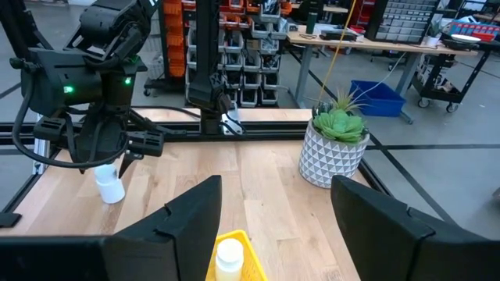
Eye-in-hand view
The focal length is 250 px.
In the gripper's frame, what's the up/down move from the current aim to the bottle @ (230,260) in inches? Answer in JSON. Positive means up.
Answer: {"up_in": -8}
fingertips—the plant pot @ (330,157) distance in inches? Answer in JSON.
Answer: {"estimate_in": 17}
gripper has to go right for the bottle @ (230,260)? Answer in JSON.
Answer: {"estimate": false}
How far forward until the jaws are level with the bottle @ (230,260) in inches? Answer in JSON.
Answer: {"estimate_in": 6}
